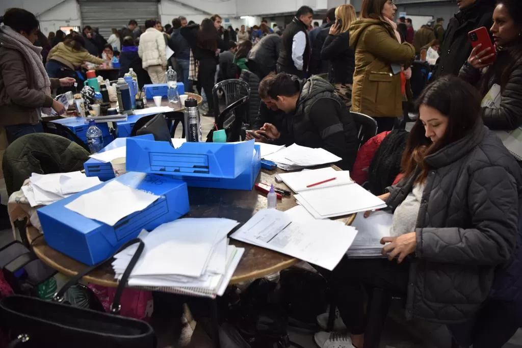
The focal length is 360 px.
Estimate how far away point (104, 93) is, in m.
3.36
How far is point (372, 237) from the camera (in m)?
1.54
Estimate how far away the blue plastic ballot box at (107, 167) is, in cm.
163.1
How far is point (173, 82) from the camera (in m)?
3.79
